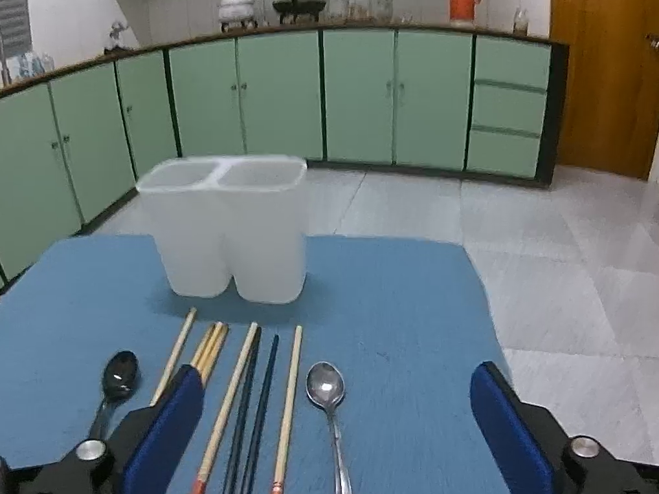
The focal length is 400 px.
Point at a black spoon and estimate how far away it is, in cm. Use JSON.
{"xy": [117, 386], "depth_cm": 26.9}
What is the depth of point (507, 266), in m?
1.309
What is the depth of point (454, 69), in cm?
167.0
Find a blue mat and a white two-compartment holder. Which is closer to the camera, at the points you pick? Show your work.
Blue mat: pixel (402, 311), depth ≈ 36.6 cm
White two-compartment holder: pixel (234, 227), depth ≈ 33.0 cm
Compare the depths: 33.0 < 36.6
Closer to the camera: white two-compartment holder
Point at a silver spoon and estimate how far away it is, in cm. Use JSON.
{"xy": [334, 441], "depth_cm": 24.9}
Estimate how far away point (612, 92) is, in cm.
191.0
